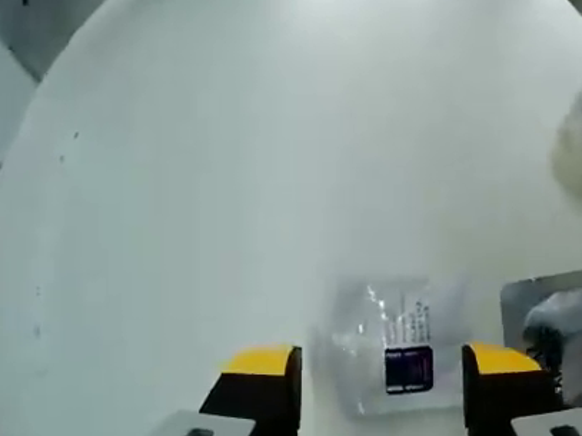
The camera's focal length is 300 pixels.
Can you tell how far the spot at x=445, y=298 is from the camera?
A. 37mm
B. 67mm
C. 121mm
C.

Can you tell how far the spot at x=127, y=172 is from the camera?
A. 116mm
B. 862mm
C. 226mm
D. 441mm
C.

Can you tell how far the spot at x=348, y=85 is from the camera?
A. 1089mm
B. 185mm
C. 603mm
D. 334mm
B.

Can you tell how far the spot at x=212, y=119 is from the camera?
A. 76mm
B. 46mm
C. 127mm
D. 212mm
D.

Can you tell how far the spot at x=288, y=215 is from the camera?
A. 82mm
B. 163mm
B.

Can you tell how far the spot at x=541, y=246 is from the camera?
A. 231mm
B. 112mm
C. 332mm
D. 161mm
B.

